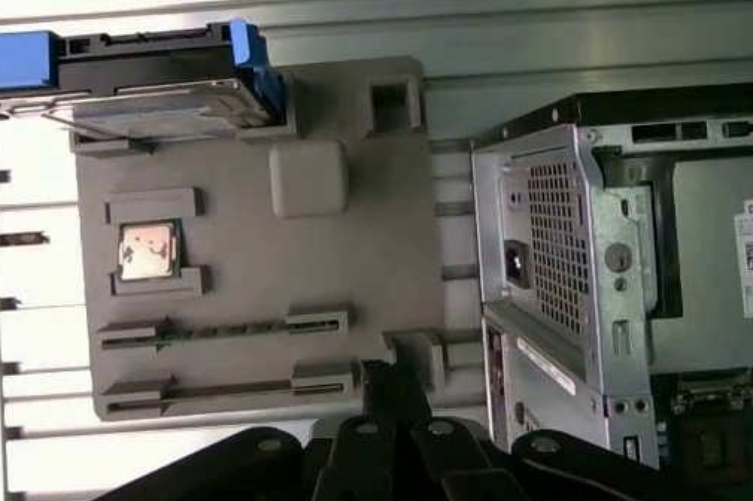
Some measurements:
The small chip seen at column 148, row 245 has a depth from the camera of 0.352 m.
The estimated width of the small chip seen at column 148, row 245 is 0.034 m.
